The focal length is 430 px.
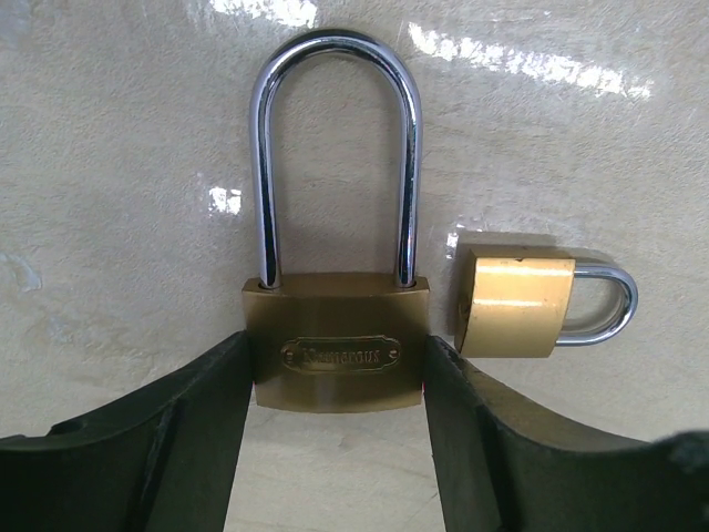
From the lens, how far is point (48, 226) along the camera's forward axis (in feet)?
0.440

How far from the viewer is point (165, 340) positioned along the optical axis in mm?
152

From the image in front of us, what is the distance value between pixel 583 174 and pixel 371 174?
0.207ft

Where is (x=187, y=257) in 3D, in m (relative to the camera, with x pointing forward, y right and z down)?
(0.138, -0.056, -0.004)

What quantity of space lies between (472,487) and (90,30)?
142 millimetres

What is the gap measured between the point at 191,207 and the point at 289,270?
0.036 meters

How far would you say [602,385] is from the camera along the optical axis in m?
0.161

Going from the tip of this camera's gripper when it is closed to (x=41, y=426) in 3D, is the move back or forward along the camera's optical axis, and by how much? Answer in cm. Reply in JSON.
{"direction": "forward", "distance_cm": 2.0}

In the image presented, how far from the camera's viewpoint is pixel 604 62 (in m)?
0.115

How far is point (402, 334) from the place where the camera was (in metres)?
0.131

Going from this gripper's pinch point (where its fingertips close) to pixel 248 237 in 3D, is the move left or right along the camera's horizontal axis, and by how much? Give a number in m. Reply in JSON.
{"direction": "left", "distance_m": 0.027}

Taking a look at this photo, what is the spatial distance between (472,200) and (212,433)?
0.314 ft

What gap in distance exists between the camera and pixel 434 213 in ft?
0.436

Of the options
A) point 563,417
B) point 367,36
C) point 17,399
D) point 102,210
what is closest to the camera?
point 563,417

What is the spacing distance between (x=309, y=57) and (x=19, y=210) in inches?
3.98

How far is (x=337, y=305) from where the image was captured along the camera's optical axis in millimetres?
126

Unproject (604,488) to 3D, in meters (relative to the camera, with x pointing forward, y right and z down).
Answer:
(0.045, 0.025, 0.023)

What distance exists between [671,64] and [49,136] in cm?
17.5

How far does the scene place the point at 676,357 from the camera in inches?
6.13

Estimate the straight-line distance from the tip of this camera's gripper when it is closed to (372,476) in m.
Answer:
0.071

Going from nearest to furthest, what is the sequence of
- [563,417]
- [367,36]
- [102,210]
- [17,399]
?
[563,417]
[367,36]
[102,210]
[17,399]

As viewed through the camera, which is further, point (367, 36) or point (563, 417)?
point (367, 36)

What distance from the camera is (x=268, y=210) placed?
0.123 m

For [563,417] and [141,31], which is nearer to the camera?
[563,417]

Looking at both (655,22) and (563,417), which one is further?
(655,22)

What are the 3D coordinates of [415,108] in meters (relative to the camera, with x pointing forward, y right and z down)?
(0.113, 0.014, -0.042)

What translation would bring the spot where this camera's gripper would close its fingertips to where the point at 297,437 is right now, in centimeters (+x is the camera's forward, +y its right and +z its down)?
(2.3, -1.7, 4.2)
